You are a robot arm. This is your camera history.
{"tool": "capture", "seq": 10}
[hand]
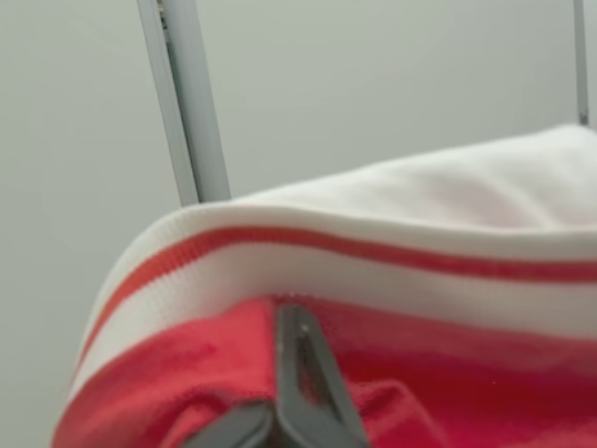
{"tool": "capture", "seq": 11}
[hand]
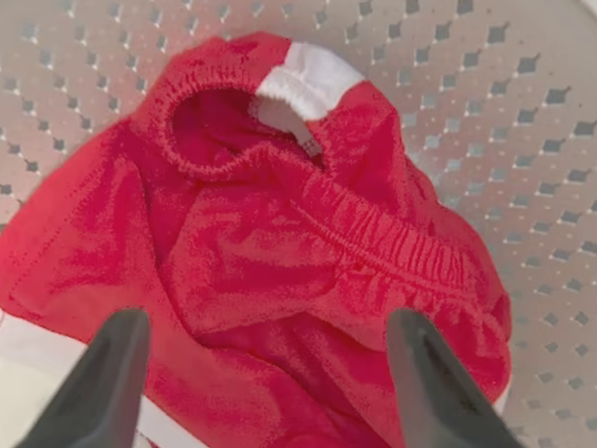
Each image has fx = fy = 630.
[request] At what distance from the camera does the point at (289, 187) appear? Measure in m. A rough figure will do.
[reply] Somewhere near 0.21 m.
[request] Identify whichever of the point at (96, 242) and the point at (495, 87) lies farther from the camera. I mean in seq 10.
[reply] The point at (495, 87) is the farther one.
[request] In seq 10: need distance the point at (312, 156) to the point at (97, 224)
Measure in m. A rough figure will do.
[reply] Around 0.34 m, point to point.
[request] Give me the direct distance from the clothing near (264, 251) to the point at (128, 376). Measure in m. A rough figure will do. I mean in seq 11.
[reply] approx 0.12 m
